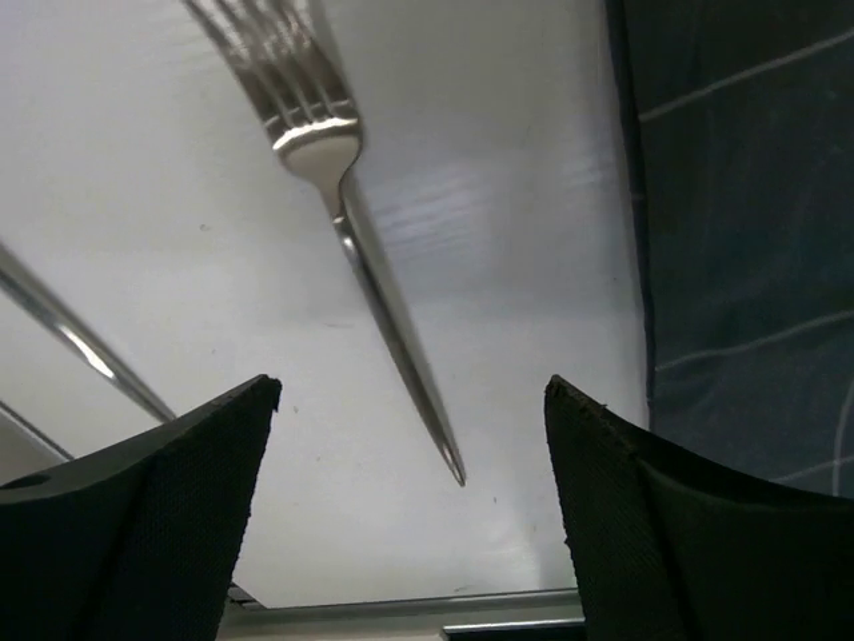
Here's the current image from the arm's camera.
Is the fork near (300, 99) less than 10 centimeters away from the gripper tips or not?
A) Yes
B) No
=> A
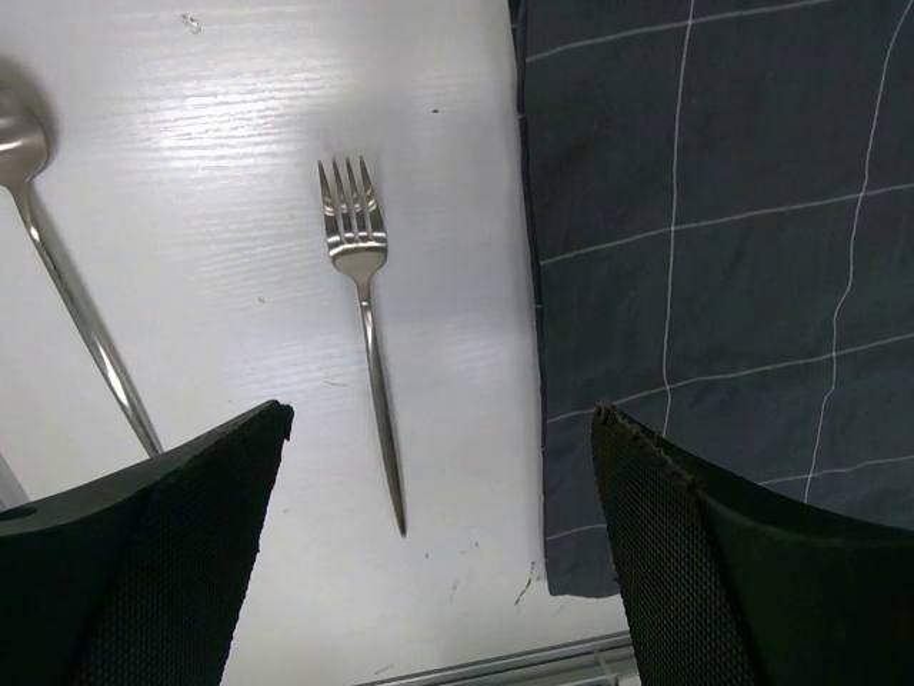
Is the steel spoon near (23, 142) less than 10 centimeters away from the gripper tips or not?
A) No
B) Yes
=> A
